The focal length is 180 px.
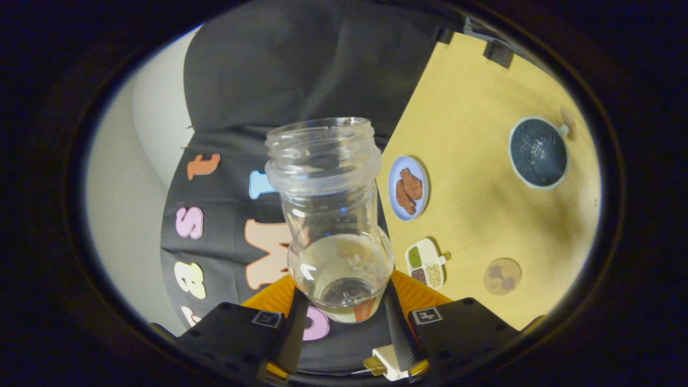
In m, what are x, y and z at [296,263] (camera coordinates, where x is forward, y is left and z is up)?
(0.094, 0.031, -0.043)

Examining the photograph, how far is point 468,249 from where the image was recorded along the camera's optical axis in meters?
0.278

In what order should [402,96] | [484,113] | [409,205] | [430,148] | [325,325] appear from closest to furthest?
[484,113] < [430,148] < [409,205] < [325,325] < [402,96]

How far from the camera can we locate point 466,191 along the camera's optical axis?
11.58 inches

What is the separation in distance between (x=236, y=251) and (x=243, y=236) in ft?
0.274

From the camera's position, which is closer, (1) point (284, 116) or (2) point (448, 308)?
(2) point (448, 308)

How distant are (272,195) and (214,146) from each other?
21.78 inches

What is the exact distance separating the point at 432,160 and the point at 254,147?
830 millimetres

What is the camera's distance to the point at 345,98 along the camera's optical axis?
674 mm

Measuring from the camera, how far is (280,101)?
0.655 metres

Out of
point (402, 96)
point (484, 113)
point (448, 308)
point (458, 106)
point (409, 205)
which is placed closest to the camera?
point (448, 308)

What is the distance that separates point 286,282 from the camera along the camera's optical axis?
111 millimetres

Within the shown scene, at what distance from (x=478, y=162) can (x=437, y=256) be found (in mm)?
253

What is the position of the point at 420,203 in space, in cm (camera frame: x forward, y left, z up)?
(41.9, -17.6, -1.0)

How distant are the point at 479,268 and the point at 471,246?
54 millimetres

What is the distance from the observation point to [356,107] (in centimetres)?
72.7

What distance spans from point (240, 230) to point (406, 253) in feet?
2.167

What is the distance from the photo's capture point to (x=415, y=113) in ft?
1.458

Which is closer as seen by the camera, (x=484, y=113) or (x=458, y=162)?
(x=484, y=113)

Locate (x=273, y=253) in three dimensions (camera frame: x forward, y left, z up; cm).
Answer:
(64.1, 31.3, -25.1)

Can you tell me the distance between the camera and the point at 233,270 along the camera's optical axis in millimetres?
574

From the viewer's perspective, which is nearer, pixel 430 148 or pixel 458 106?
pixel 458 106

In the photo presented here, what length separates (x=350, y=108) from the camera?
0.737m
